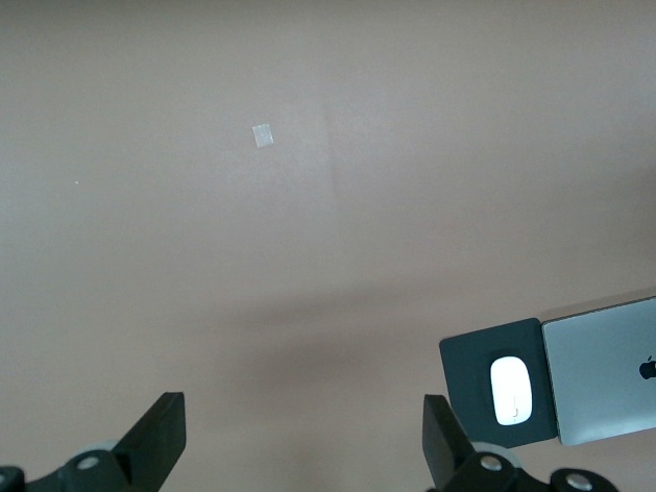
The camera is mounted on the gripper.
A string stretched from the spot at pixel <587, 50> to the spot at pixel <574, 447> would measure 61.6 centimeters.
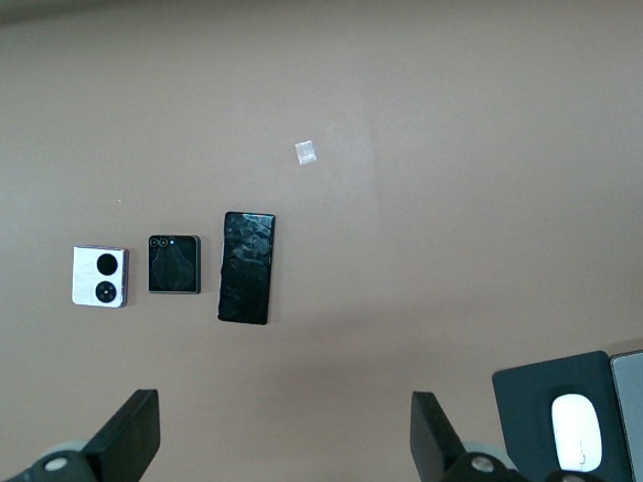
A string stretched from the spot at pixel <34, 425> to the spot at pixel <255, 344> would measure 36.3 centimeters.
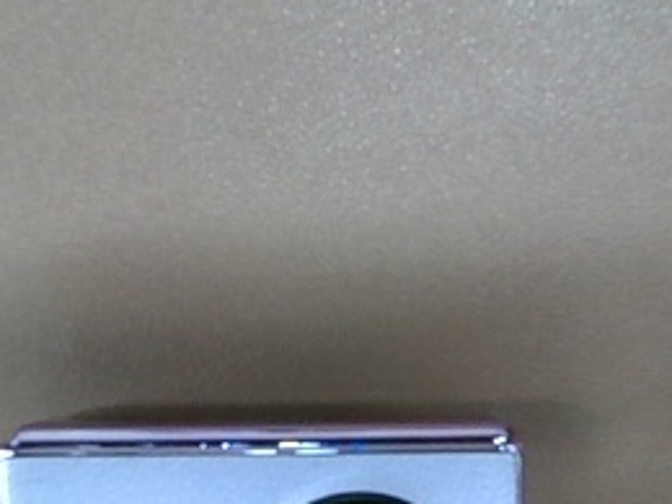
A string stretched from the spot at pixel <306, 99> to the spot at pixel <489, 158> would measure 2.8 centimeters.
